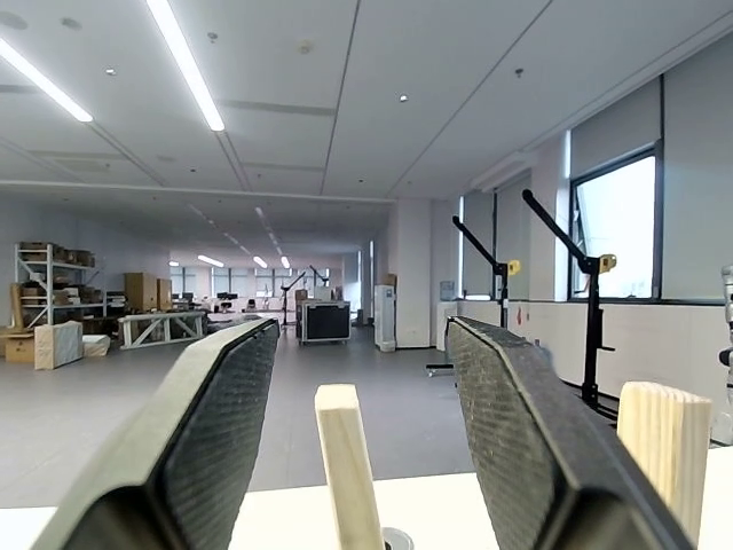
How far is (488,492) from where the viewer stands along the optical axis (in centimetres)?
7.7

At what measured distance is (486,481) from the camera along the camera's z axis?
0.258 feet

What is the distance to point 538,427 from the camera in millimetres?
60

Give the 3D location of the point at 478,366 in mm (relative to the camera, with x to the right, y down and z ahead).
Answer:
(26, 15, 80)

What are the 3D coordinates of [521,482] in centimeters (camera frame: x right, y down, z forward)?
(2.9, 3.4, 6.4)

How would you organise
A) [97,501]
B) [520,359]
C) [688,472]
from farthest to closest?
[688,472], [520,359], [97,501]

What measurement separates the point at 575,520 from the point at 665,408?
145 millimetres

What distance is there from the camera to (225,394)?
70mm

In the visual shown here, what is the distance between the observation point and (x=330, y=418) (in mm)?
153

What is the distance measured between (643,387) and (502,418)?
0.15 m

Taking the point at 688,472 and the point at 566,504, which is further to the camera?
the point at 688,472

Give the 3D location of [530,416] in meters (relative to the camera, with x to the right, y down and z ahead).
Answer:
(0.029, 0.020, 0.061)

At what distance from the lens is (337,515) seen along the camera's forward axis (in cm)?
15.2

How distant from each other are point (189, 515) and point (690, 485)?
0.634 ft

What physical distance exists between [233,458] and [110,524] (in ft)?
0.08

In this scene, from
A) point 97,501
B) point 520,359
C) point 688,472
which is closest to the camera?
point 97,501

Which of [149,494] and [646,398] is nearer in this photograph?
[149,494]

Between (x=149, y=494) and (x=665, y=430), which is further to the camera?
(x=665, y=430)

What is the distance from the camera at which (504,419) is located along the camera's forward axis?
0.07 metres

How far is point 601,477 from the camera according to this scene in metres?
0.05

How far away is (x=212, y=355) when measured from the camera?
70 mm
